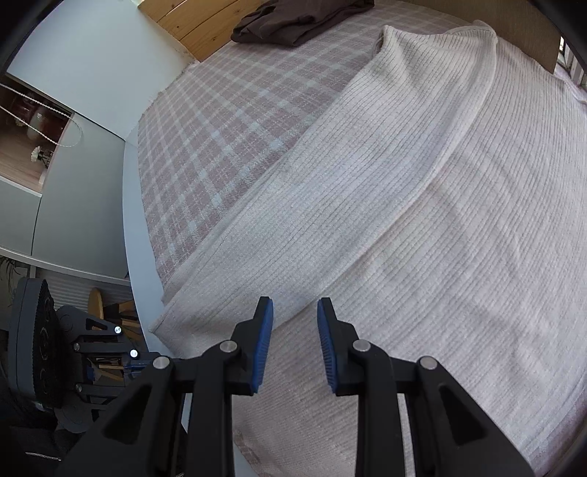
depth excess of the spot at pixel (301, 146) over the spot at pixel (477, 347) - 8 centimeters.
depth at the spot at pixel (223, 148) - 23 centimeters.
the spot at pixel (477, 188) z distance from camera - 12 centimeters.
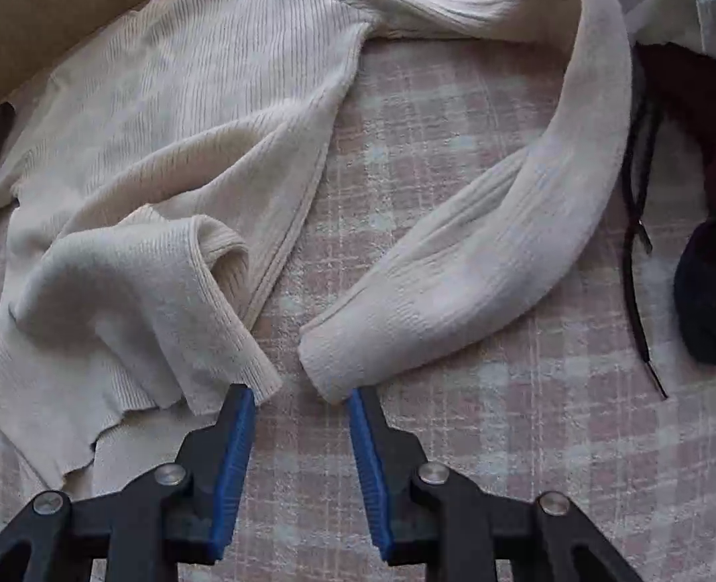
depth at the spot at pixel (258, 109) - 26 centimeters.
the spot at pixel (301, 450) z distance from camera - 19 centimeters.
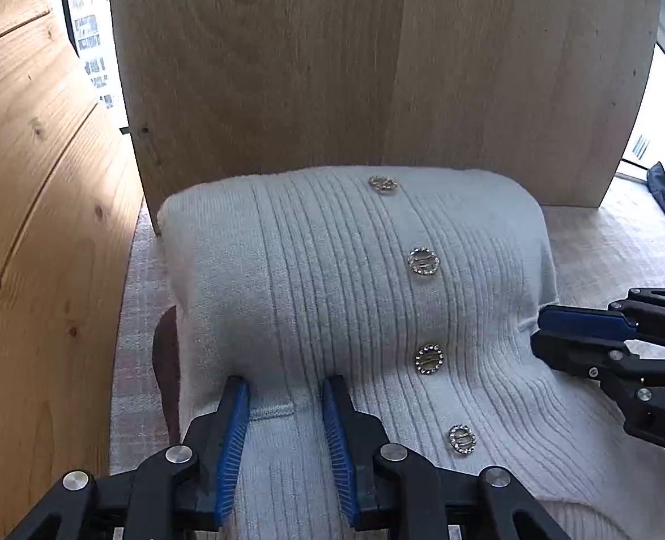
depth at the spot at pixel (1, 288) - 10 centimeters.
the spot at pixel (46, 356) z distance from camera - 13 centimeters.
